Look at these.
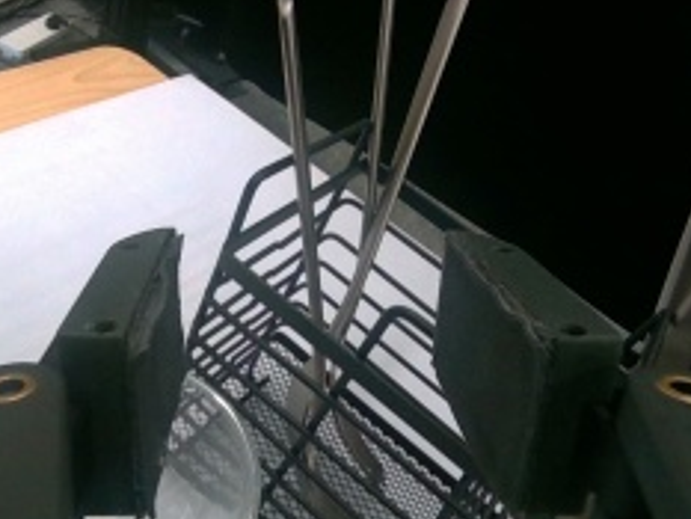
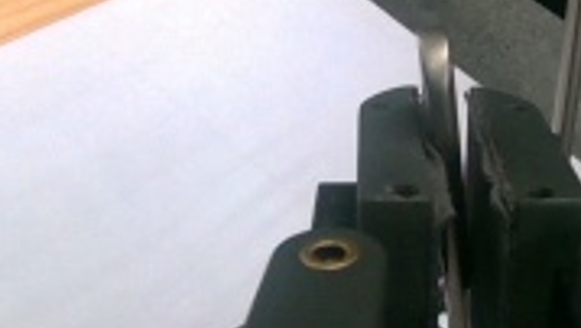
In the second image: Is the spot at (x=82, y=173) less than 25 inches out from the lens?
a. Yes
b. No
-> a
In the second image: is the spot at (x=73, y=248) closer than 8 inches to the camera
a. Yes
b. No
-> b
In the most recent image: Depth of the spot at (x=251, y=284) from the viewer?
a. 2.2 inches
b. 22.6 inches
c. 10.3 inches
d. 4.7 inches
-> c
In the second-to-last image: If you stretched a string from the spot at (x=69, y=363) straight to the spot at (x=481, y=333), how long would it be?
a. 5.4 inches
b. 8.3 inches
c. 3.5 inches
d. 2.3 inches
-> d
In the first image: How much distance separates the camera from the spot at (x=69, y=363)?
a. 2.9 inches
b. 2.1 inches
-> a
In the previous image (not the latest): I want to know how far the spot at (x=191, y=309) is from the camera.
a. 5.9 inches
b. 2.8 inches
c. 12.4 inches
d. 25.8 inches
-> c
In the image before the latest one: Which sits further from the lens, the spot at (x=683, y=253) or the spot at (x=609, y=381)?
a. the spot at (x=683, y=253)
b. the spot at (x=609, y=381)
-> a
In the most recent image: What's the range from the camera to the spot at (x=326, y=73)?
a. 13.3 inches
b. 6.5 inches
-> a
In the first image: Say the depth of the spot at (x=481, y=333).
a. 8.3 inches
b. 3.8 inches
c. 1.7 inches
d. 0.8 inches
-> b
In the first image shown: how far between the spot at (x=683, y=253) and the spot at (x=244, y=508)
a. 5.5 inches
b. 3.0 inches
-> a
